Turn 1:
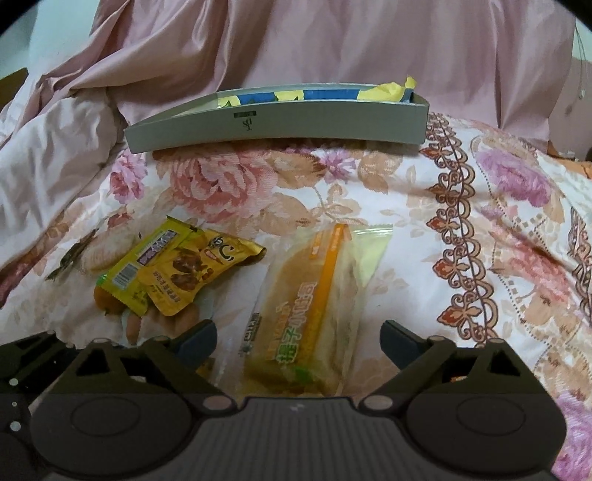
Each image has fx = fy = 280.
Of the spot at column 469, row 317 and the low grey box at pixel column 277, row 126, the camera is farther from the low grey box at pixel column 277, row 126.
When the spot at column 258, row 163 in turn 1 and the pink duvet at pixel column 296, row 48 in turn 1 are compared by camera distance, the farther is the pink duvet at pixel column 296, row 48 in turn 1.
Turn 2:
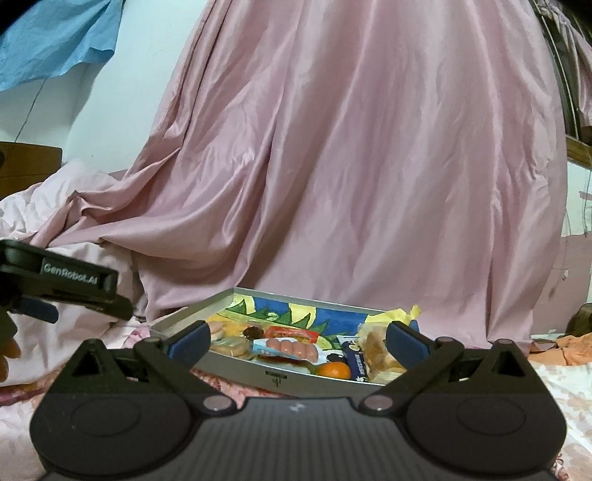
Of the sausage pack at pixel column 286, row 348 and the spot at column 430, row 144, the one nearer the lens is the sausage pack at pixel column 286, row 348.
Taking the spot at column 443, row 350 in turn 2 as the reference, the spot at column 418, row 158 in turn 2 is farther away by sixteen inches.
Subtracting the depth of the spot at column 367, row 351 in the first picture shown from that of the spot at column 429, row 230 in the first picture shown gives three inches.
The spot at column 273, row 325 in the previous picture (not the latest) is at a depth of five inches.
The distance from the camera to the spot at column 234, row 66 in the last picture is twenty-one inches.
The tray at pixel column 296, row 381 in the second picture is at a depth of ten inches.
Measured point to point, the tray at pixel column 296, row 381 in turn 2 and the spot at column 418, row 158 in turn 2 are nineteen inches apart.
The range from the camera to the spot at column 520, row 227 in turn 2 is nineteen inches.
